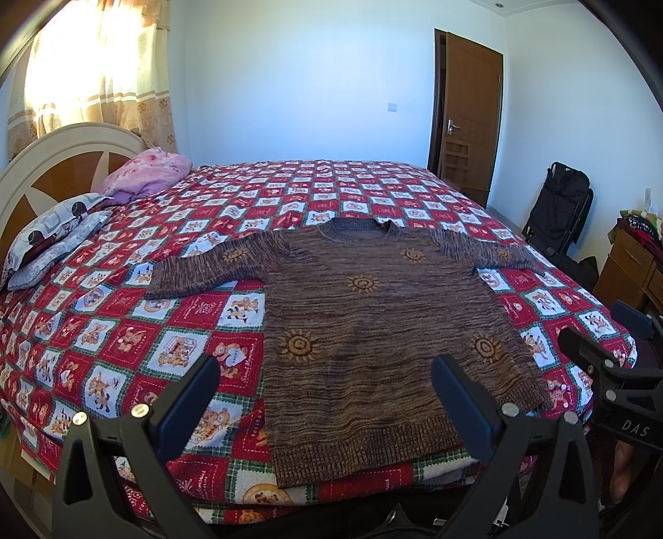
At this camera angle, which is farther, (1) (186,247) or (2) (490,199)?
(2) (490,199)

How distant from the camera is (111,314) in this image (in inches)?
12.92

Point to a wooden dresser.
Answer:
[634,265]

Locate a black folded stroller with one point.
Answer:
[560, 207]

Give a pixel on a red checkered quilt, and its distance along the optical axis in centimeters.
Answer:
(124,332), 30.0 centimeters

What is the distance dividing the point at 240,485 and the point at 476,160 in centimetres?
292.9

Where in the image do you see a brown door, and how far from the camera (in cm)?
(468, 112), 179.0 cm

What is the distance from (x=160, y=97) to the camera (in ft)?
4.185

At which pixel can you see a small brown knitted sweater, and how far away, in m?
(373, 315), 0.364 m

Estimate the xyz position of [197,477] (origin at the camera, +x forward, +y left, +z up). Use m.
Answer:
(0.172, 0.125, -0.193)

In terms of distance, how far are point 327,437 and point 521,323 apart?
1.227 ft

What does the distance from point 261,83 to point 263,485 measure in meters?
2.667

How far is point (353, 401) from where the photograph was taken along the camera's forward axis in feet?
0.830

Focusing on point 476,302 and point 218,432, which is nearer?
point 218,432

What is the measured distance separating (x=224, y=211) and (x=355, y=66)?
2152mm

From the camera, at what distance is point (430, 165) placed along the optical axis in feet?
7.438

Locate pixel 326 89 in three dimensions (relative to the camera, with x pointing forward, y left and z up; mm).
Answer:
(1863, -21, 1795)

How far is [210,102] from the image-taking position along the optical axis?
182.8 cm

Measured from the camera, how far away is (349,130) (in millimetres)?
2099

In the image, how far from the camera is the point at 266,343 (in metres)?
0.312

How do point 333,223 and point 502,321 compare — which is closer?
point 502,321

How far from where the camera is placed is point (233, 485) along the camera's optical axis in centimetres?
17.4
